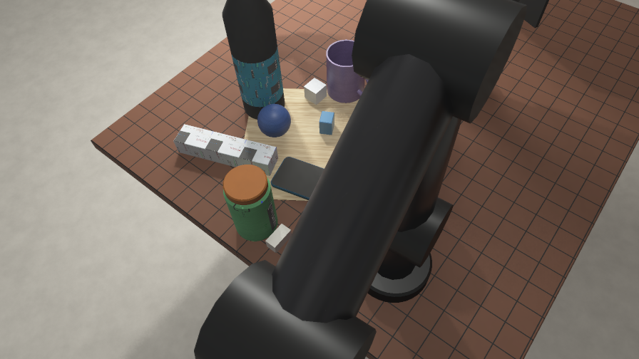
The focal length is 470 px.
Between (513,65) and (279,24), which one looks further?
(279,24)

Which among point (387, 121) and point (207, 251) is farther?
point (207, 251)

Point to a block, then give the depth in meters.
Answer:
(278, 238), 0.806 meters

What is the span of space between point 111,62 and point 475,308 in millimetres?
1821

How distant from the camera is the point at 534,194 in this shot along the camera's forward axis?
86.4 centimetres

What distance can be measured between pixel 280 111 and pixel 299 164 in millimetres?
111

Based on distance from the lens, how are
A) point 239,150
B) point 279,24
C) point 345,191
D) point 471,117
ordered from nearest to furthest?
1. point 345,191
2. point 471,117
3. point 239,150
4. point 279,24

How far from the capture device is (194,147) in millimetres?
909

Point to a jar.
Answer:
(250, 202)

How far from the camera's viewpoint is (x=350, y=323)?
34.5 cm

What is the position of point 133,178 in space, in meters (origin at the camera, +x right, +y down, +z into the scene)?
(-0.654, -0.004, 1.651)

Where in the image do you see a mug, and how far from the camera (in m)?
[342,76], 0.943 m

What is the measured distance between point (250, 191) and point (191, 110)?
0.372 metres

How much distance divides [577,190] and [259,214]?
581 millimetres

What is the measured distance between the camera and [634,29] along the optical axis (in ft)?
3.640

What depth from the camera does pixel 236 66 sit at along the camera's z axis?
884 mm

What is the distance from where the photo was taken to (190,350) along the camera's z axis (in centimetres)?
131.4

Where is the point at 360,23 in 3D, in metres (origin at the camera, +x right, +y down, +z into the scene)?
(0.032, -0.120, 0.364)

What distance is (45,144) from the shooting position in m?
1.752

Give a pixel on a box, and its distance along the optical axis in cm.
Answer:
(225,149), 89.7 cm

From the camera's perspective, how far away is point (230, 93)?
40.67 inches
